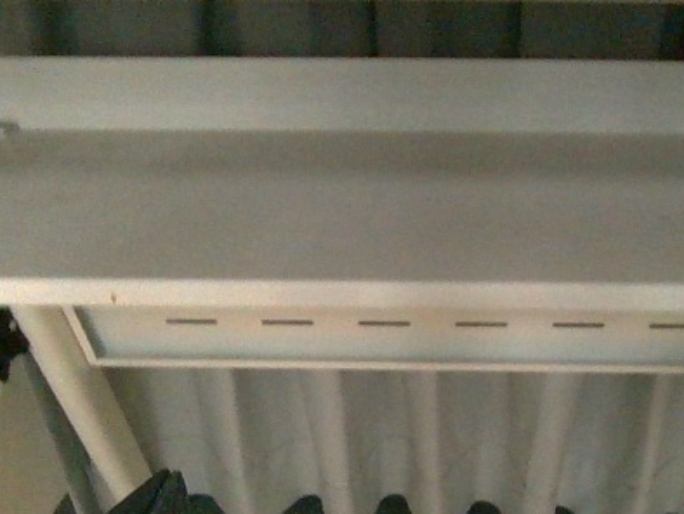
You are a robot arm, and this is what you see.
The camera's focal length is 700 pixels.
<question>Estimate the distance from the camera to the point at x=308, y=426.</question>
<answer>About 0.827 meters</answer>
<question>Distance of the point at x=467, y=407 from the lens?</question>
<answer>About 0.799 meters</answer>
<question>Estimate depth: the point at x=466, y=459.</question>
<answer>About 0.736 meters</answer>
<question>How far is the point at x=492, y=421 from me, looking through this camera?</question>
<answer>About 0.781 meters</answer>
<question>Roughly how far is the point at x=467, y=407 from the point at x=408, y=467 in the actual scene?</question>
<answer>About 0.100 meters</answer>
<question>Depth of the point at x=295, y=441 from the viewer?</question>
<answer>About 0.833 meters</answer>
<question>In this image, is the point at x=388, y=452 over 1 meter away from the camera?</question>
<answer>Nope</answer>
